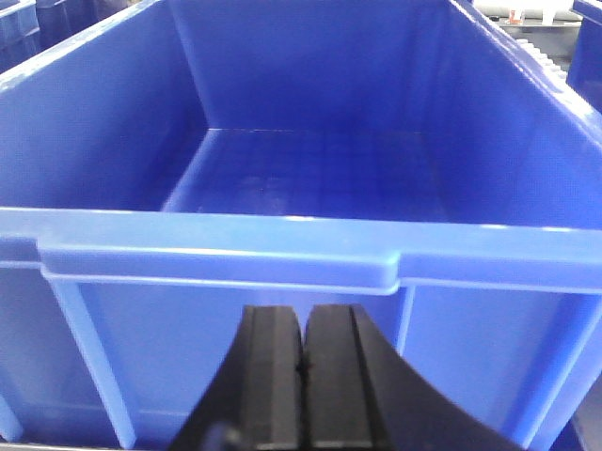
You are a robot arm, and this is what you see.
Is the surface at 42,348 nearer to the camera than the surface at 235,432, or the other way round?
the surface at 235,432
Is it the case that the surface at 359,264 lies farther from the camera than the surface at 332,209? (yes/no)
no
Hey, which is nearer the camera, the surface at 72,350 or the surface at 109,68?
the surface at 72,350
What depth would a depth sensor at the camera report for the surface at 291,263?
approx. 15.3 centimeters
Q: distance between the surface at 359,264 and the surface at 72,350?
approx. 14.8 centimeters
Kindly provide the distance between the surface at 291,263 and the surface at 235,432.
approx. 8.6 centimeters
